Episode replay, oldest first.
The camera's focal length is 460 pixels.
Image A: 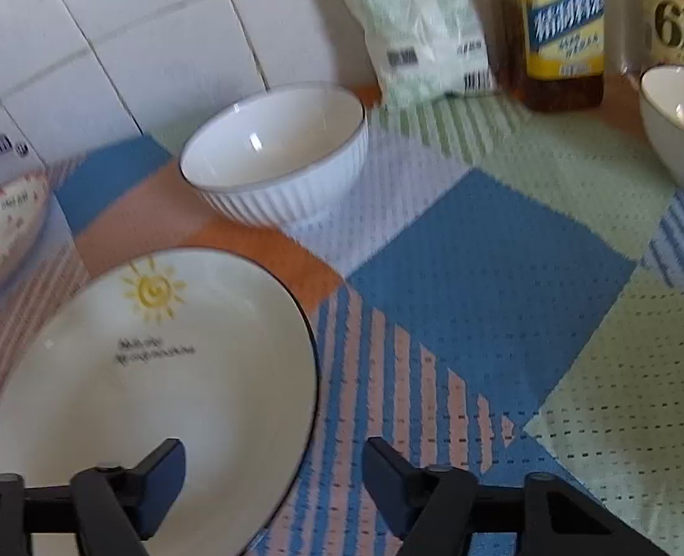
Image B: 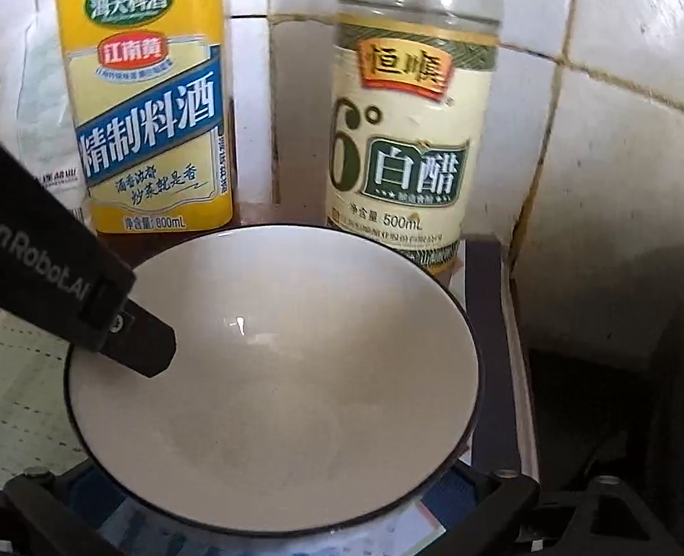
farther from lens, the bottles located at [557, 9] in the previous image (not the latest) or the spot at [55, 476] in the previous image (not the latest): bottles located at [557, 9] in the previous image (not the latest)
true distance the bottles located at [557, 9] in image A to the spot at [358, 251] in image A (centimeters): 23
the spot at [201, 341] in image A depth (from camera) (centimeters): 24
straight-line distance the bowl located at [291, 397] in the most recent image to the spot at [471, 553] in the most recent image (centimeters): 9
